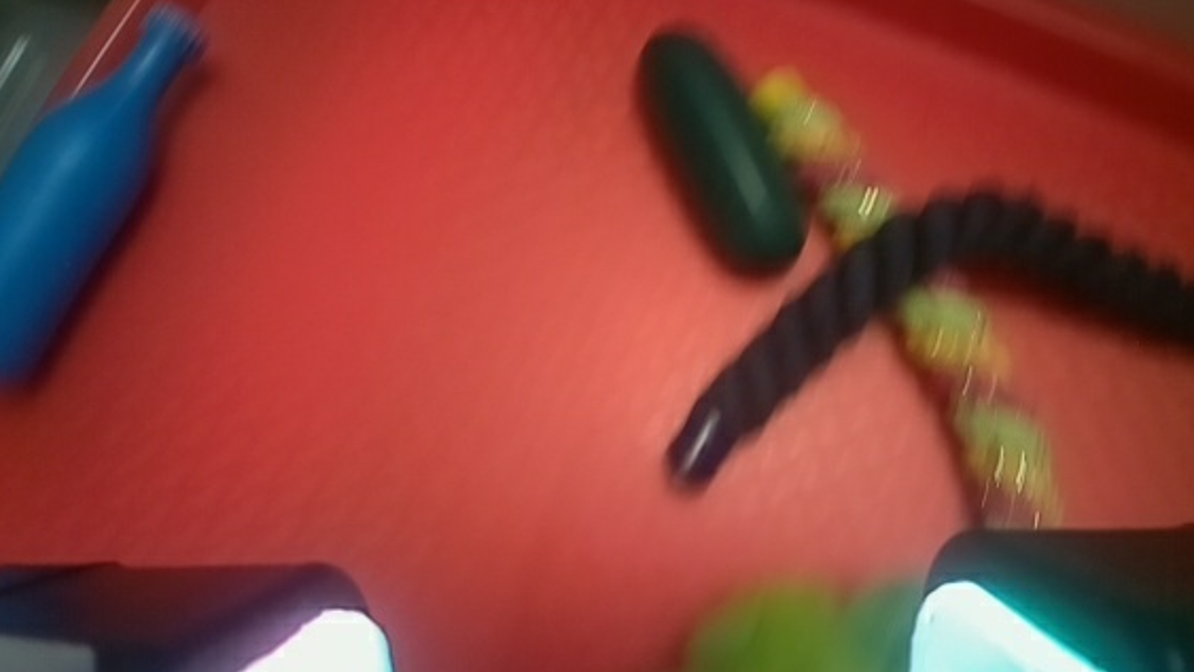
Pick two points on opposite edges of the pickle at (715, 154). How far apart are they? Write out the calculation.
Real size ≈ 2.9 cm
Opposite edges: (672, 179), (764, 127)
Apparent size = √((764 - 672)² + (179 - 127)²) = 106 px
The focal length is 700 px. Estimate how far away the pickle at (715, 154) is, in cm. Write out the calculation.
Depth = focal length · real size / apparent size = 700 · 2.9 / 106 = 19.2 cm
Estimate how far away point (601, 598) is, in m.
0.167
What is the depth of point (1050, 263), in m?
0.174
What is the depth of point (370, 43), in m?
0.206
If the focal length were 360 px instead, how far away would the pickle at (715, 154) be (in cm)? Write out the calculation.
Depth = focal length · real size / apparent size = 360 · 2.9 / 106 = 9.8 cm
